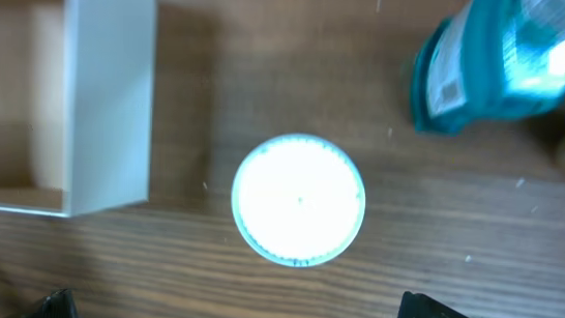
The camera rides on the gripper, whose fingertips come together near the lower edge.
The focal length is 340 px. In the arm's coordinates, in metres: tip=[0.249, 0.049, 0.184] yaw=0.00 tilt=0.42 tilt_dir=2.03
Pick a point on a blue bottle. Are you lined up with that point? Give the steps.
Blue bottle: at (498, 65)
Spot straight below the gripper: (292, 213)
Offset right in the picture ≈ 0.093 m
Offset up in the picture ≈ 0.082 m
Picture right, in the arm's axes = (cos(yaw), sin(yaw)) = (cos(0.00), sin(0.00)) = (1.000, 0.000)
Picture up, in the arm's axes = (-sin(yaw), cos(yaw)) = (0.000, 1.000)
Move = offset right × picture right + offset up × picture up = 0.093 × (1.000, 0.000) + 0.082 × (0.000, 1.000) = (0.093, 0.082) m
Goal = tip + move = (0.249, 0.049) + (0.093, 0.082) = (0.342, 0.131) m
Length of the move = √(0.093² + 0.082²) = 0.124 m
Lined up (within 0.02 m)? 0.124 ≥ 0.02, so no
